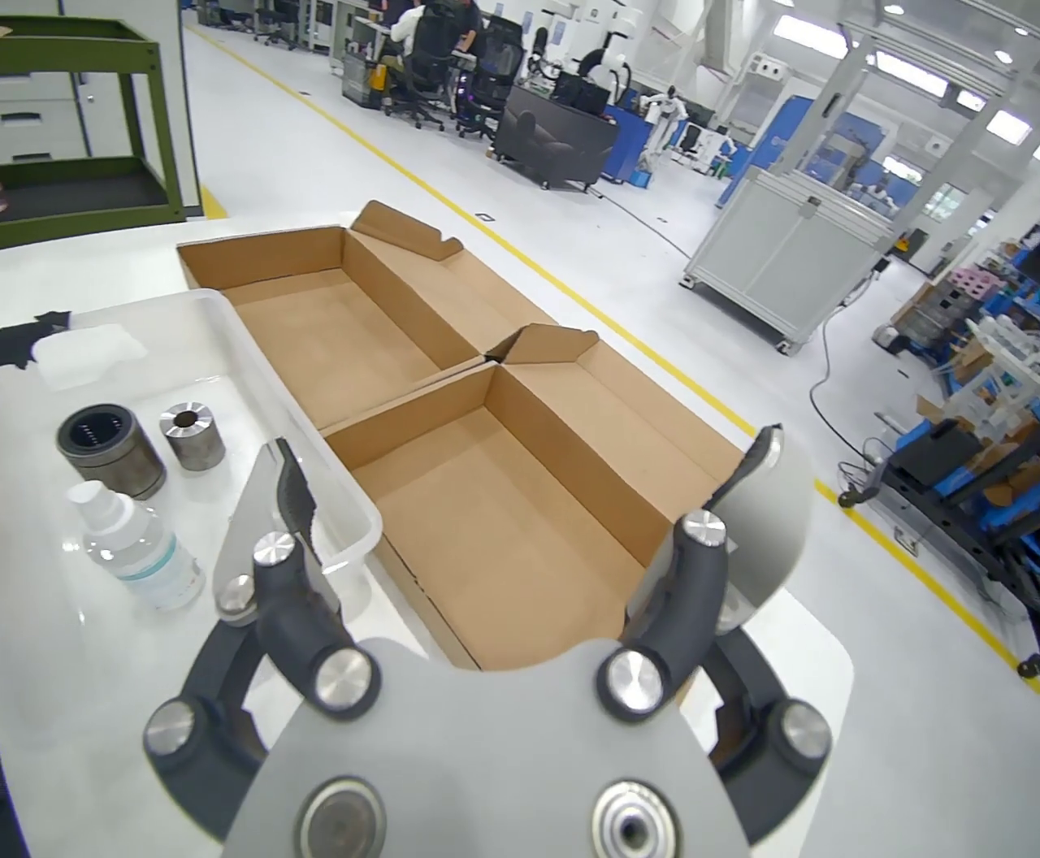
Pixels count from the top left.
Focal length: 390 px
### Please tell me how long the small silver cylinder at pixel (189, 427) is. Answer in a sentence.
From one end to the other, the small silver cylinder at pixel (189, 427) is roughly 6.2 cm.

